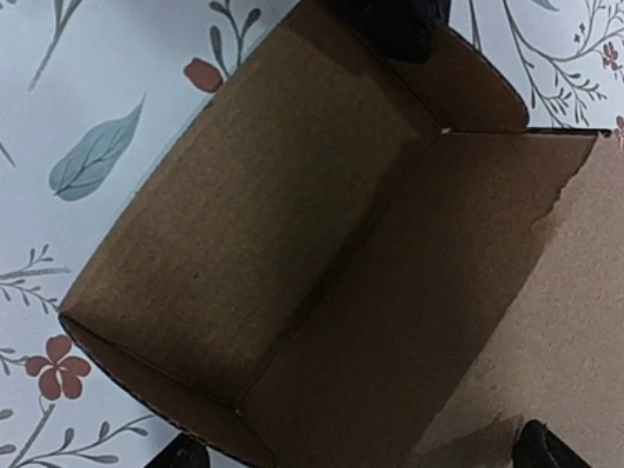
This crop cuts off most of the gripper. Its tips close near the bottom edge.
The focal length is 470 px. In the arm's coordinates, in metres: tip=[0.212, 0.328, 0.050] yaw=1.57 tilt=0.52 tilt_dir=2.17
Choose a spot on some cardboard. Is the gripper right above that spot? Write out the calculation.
Cardboard: at (363, 275)
Spot straight below the gripper: (361, 452)
Gap right in the picture: about 0.016 m
Gap up in the picture: about 0.031 m
Picture right, in the arm's axes = (cos(yaw), sin(yaw)) = (cos(1.57), sin(1.57)) = (0.001, 1.000)
Picture up, in the arm's axes = (-sin(yaw), cos(yaw)) = (-1.000, 0.001)
Move = gap right * picture right + gap up * picture up = 0.016 * (0.001, 1.000) + 0.031 * (-1.000, 0.001) = (-0.031, 0.016) m
Goal = tip + move = (0.212, 0.328) + (-0.031, 0.016) = (0.181, 0.344) m
Length of the move = sqrt((-0.031)^2 + 0.016^2) = 0.035 m
Lined up (within 0.02 m)? 0.035 >= 0.02, so no
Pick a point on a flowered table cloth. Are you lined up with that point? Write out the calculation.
Flowered table cloth: at (84, 11)
Spot straight below the gripper: (361, 452)
Gap right in the picture: about -0.051 m
Gap up in the picture: about 0.101 m
Picture right, in the arm's axes = (cos(yaw), sin(yaw)) = (cos(1.57), sin(1.57)) = (0.001, 1.000)
Picture up, in the arm's axes = (-sin(yaw), cos(yaw)) = (-1.000, 0.001)
Move = gap right * picture right + gap up * picture up = -0.051 * (0.001, 1.000) + 0.101 * (-1.000, 0.001) = (-0.101, -0.051) m
Goal = tip + move = (0.212, 0.328) + (-0.101, -0.051) = (0.111, 0.277) m
Length of the move = sqrt((-0.101)^2 + (-0.051)^2) = 0.113 m
Lined up (within 0.02 m)? 0.113 >= 0.02, so no
